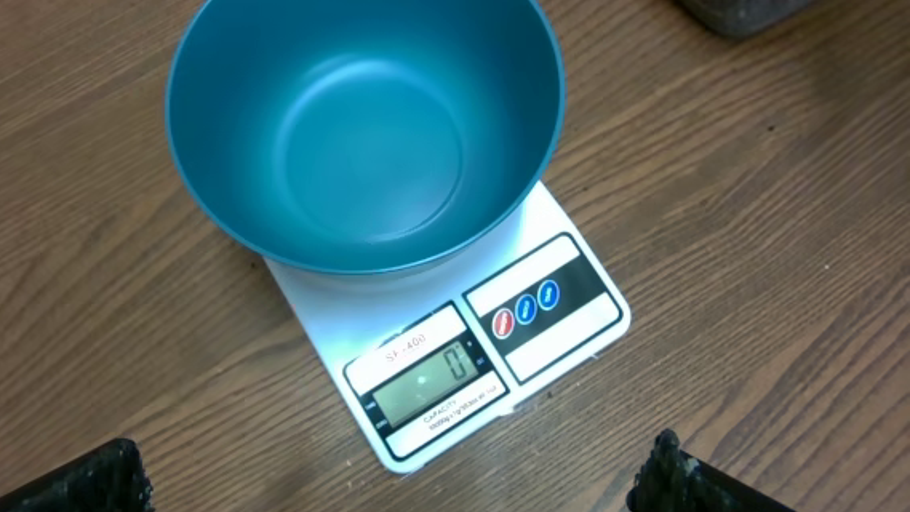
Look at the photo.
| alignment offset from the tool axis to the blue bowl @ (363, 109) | Left: 20 mm, up: 34 mm. |
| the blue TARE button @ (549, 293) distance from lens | 274 mm. |
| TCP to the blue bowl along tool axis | 227 mm. |
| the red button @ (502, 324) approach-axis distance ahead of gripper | 163 mm. |
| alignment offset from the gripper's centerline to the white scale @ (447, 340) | Right: 24 mm, down: 71 mm. |
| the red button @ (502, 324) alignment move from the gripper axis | Right: 53 mm, down: 64 mm. |
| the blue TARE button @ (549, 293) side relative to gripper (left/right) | Right. |
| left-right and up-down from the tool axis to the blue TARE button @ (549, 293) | Right: 79 mm, down: 52 mm. |
